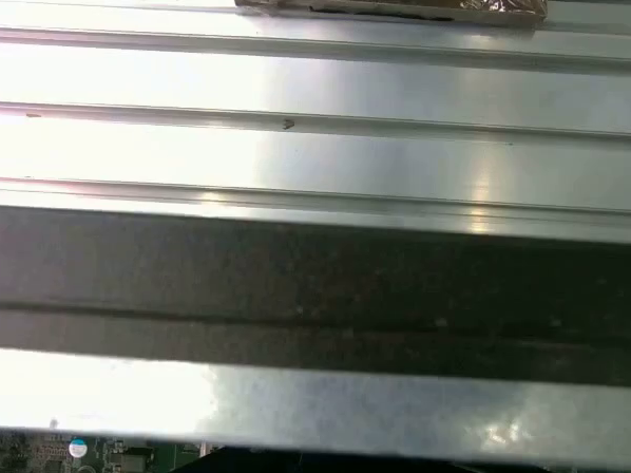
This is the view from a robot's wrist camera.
From the viewpoint of this photo, the surface at (261, 137) is 8.5 inches away.
The surface at (152, 76) lies at a distance from the surface at (317, 215) of about 4.4 inches.
Relative to the camera, the surface at (466, 102) sits at a depth of 8.4 inches.
Looking through the camera, the surface at (33, 80) is about 8.6 inches away.
The surface at (108, 171) appears at a camera distance of 8.4 inches.
The distance from the camera to the surface at (317, 215) is 8.4 inches.
From the lens, the surface at (329, 40) is about 8.6 inches away.
The z-distance from the camera to the surface at (152, 76) is 8.6 inches.
